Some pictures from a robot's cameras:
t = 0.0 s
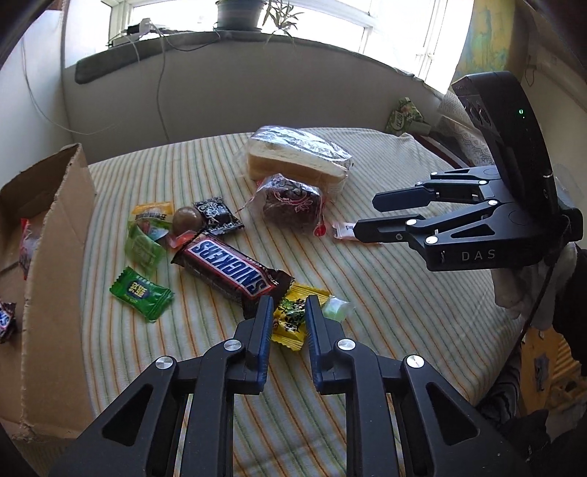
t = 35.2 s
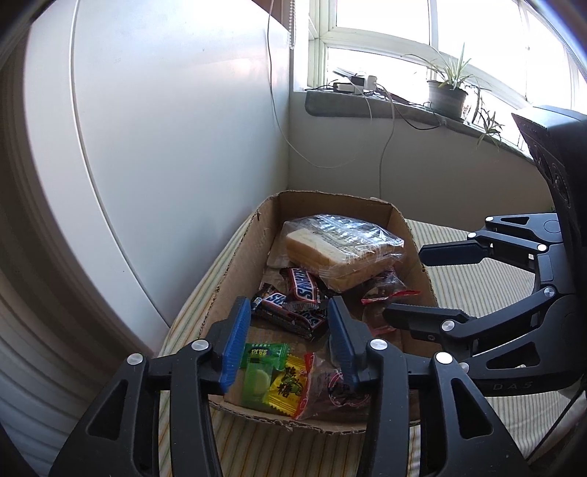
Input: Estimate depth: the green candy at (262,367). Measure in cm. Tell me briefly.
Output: Its depth is about 15.5 cm.
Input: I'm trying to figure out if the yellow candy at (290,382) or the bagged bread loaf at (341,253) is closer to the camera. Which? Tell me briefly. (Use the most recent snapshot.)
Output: The yellow candy, by the look of it.
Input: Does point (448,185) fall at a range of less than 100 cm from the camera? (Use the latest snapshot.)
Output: yes
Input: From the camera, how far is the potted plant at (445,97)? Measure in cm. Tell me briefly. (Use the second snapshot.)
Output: About 45.4 cm.
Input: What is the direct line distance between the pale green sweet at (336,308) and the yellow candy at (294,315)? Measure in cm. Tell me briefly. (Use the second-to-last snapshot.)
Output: 2.8 cm
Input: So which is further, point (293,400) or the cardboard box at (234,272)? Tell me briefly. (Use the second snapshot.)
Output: The cardboard box at (234,272) is the farther one.
